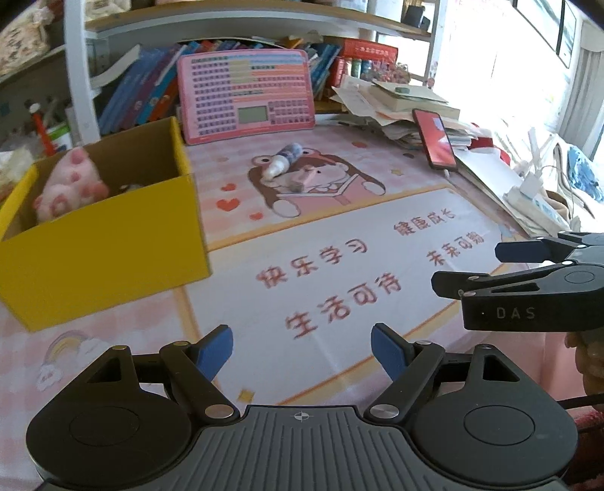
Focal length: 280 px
Measured from the camera, point (442, 107) is 22.1 inches away.
Of point (353, 106) and point (343, 254), the camera is closer to point (343, 254).
The actual distance between point (247, 203) and point (343, 254) is close to 6.2 inches.
A string stretched from point (449, 111) to point (442, 107) would measure 0.9 inches.
Point (449, 111) is farther from the camera than point (282, 329) by 12.7 inches.
The camera sees point (247, 203) at a depth of 15.2 inches.
